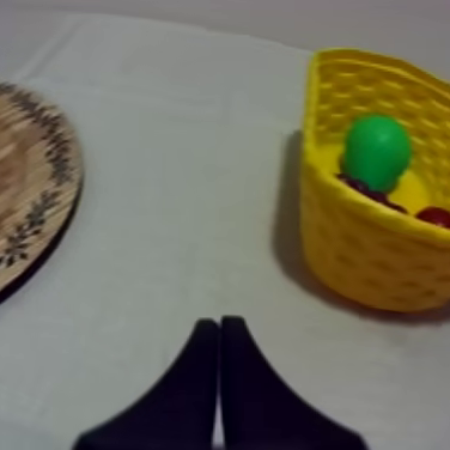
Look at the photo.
The green fruit has a width of 5.7 cm.
The yellow basket and the green fruit differ in depth, and the closer of them is the yellow basket.
